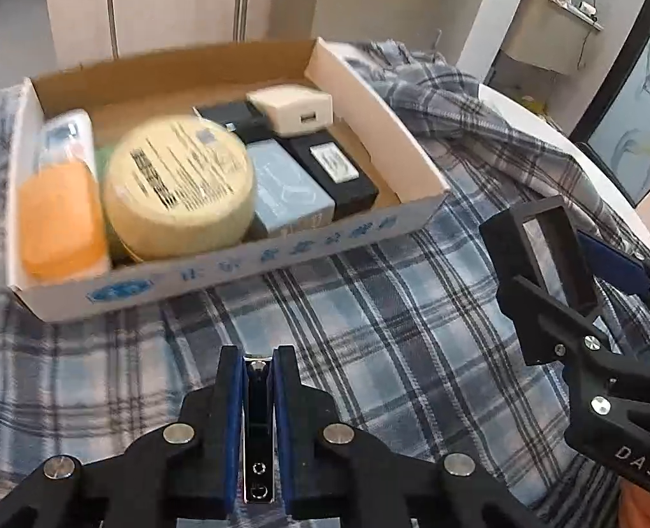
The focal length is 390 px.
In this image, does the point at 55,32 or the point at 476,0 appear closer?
the point at 55,32

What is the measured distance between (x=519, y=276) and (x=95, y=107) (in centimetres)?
29.7

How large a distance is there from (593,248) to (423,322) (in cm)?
10.9

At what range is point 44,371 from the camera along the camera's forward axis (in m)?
0.145

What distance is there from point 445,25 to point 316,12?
0.752 m

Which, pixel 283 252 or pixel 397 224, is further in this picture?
pixel 397 224

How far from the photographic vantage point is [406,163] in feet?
0.827

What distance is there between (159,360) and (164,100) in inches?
8.01

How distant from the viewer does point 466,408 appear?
0.195 metres

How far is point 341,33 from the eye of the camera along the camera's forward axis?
1187 millimetres

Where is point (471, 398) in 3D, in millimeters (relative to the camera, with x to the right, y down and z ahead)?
(84, 74, 199)

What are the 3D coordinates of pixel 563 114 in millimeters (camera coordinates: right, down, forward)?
(1684, -981, 2193)

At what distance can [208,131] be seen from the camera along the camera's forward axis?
174mm

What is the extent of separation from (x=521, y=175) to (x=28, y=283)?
1.148 ft

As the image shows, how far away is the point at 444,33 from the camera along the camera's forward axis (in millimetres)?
1515

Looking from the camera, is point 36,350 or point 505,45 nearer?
point 36,350

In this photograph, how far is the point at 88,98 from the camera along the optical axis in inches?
9.28

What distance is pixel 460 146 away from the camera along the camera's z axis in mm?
327

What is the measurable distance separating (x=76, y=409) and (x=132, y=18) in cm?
162.4

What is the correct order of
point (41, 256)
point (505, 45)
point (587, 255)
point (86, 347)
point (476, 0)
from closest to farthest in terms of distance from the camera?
point (41, 256) → point (86, 347) → point (587, 255) → point (476, 0) → point (505, 45)

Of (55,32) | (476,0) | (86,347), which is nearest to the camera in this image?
(86,347)

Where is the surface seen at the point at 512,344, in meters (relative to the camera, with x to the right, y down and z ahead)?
(0.121, 0.050, 0.226)

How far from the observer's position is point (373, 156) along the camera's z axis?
0.282m
